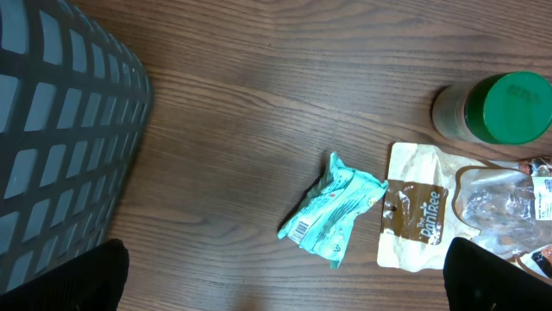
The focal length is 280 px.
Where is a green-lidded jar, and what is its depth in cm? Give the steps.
Position in the image: (493, 111)
Edge pixels: (492, 76), (492, 142)
Apparent size = 142 − 76 = 66 px
Real size ≈ 6.1 cm
Depth = focal length × real size ÷ apparent size = 280 × 6.1 ÷ 66 = 25.9 cm
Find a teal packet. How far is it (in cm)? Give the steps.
Position in the image: (349, 190)
Edge pixels: (307, 250), (358, 170)
Apparent size = √((358 − 307)² + (250 − 170)²) = 95 px
Real size ≈ 11.1 cm
Depth = focal length × real size ÷ apparent size = 280 × 11.1 ÷ 95 = 32.7 cm
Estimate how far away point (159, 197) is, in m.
0.339
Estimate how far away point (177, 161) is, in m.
0.334
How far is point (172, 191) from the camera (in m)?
0.339
